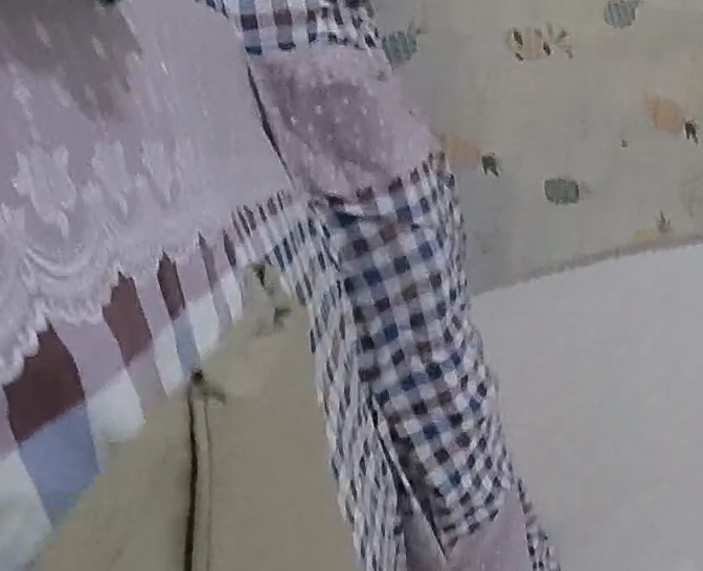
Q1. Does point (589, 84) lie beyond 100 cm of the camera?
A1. Yes

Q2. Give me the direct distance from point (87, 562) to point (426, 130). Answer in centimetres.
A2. 102.6 cm

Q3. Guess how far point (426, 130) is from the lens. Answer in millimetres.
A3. 1084 mm

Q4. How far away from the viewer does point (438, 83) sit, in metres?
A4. 1.434 m

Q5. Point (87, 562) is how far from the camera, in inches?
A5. 5.3 in

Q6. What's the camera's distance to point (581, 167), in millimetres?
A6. 1480 mm

